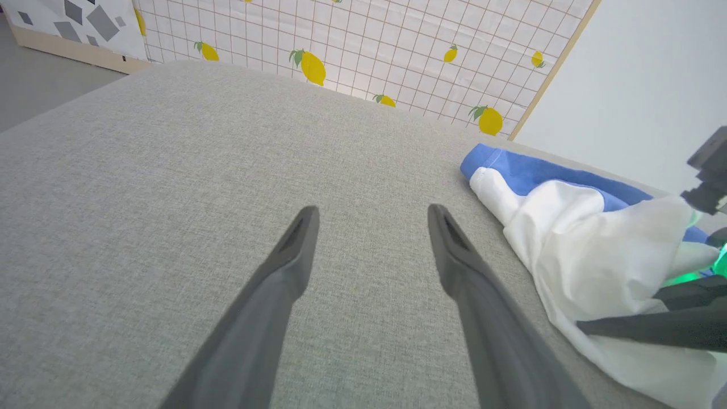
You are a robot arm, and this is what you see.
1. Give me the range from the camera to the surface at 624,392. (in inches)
6.1 inches
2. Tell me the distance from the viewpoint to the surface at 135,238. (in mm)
165 millimetres
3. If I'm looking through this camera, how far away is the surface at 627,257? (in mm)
164 millimetres
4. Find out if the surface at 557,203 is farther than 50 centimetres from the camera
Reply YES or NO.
NO
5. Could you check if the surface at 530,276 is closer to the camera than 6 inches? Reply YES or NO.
NO
